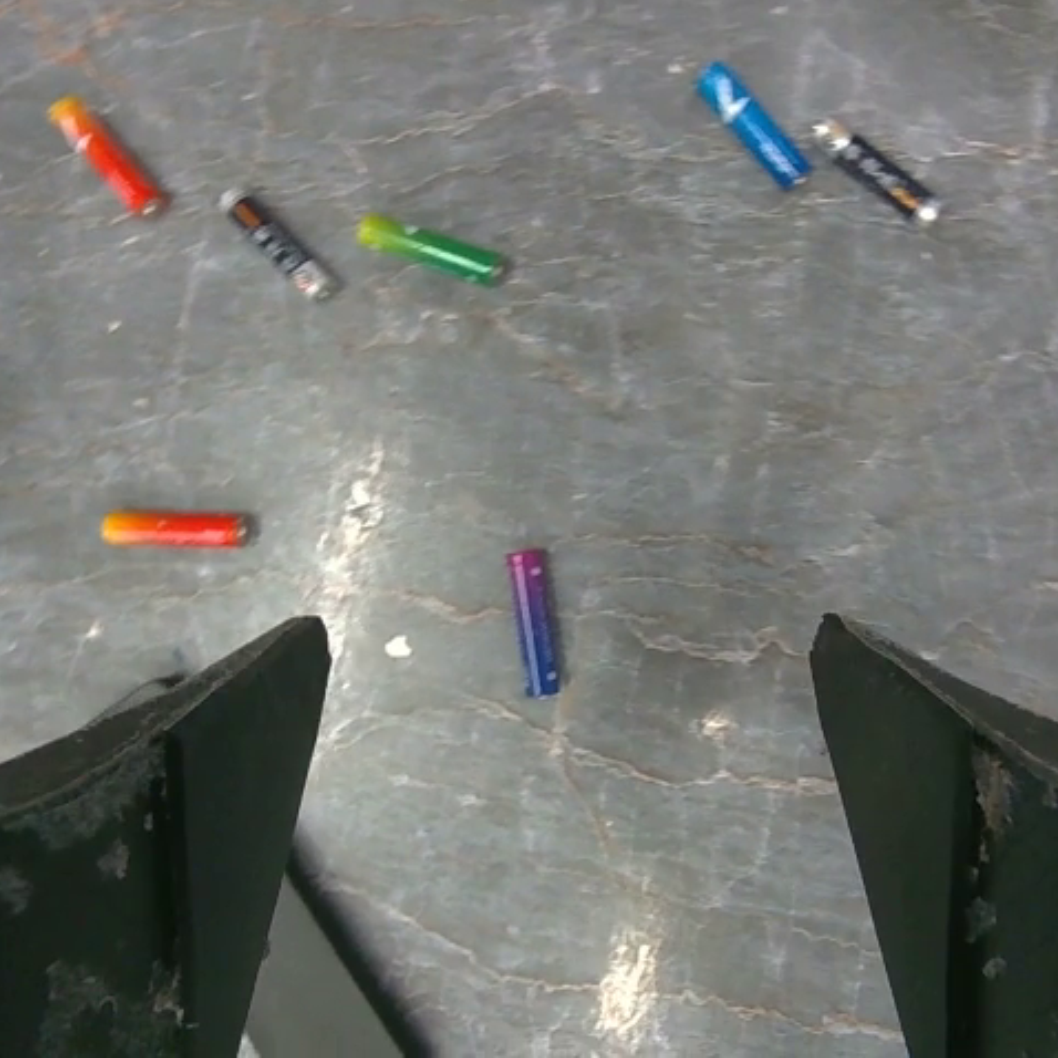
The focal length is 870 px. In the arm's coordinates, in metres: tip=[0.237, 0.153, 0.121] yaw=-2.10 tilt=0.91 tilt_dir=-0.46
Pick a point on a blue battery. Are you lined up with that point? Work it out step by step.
Blue battery: at (722, 89)
Where the gripper would land if lowered vertically: (602, 599)
Offset right in the image ≈ 0.037 m
Offset up in the image ≈ 0.146 m
Image right, in the arm's axes = (cos(yaw), sin(yaw)) = (cos(-2.10), sin(-2.10)) = (-0.505, -0.863)
Image up, in the arm's axes = (-sin(yaw), cos(yaw)) = (0.863, -0.505)
Move = offset right · image right + offset up · image up = 0.037 · (-0.505, -0.863) + 0.146 · (0.863, -0.505) = (0.107, -0.106) m
Target = tip + move = (0.237, 0.153) + (0.107, -0.106) = (0.344, 0.047) m
Length of the move = √(0.107² + (-0.106)²) = 0.151 m
Lined up (within 0.02 m)? 0.151 ≥ 0.02, so no
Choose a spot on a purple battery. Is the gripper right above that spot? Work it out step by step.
Purple battery: at (525, 565)
Where the gripper would land if lowered vertically: (602, 599)
Offset right in the image ≈ -0.022 m
Offset up in the image ≈ 0.010 m
Image right, in the arm's axes = (cos(yaw), sin(yaw)) = (cos(-2.10), sin(-2.10)) = (-0.505, -0.863)
Image up, in the arm's axes = (-sin(yaw), cos(yaw)) = (0.863, -0.505)
Move = offset right · image right + offset up · image up = -0.022 · (-0.505, -0.863) + 0.010 · (0.863, -0.505) = (0.020, 0.014) m
Target = tip + move = (0.237, 0.153) + (0.020, 0.014) = (0.257, 0.167) m
Length of the move = √(0.020² + 0.014²) = 0.024 m
Lined up (within 0.02 m)? 0.024 ≥ 0.02, so no
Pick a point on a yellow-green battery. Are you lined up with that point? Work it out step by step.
Yellow-green battery: at (472, 262)
Where the gripper would land if lowered vertically: (602, 599)
Offset right in the image ≈ -0.036 m
Offset up in the image ≈ 0.099 m
Image right, in the arm's axes = (cos(yaw), sin(yaw)) = (cos(-2.10), sin(-2.10)) = (-0.505, -0.863)
Image up, in the arm's axes = (-sin(yaw), cos(yaw)) = (0.863, -0.505)
Move = offset right · image right + offset up · image up = -0.036 · (-0.505, -0.863) + 0.099 · (0.863, -0.505) = (0.104, -0.019) m
Target = tip + move = (0.237, 0.153) + (0.104, -0.019) = (0.341, 0.134) m
Length of the move = √(0.104² + (-0.019)²) = 0.106 m
Lined up (within 0.02 m)? 0.106 ≥ 0.02, so no
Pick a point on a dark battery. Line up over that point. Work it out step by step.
Dark battery: at (244, 211)
Where the gripper would land if lowered vertically: (602, 599)
Offset right in the image ≈ -0.105 m
Offset up in the image ≈ 0.117 m
Image right, in the arm's axes = (cos(yaw), sin(yaw)) = (cos(-2.10), sin(-2.10)) = (-0.505, -0.863)
Image up, in the arm's axes = (-sin(yaw), cos(yaw)) = (0.863, -0.505)
Move = offset right · image right + offset up · image up = -0.105 · (-0.505, -0.863) + 0.117 · (0.863, -0.505) = (0.154, 0.032) m
Target = tip + move = (0.237, 0.153) + (0.154, 0.032) = (0.391, 0.185) m
Length of the move = √(0.154² + 0.032²) = 0.157 m
Lined up before moving (within 0.02 m)? 0.157 ≥ 0.02, so no
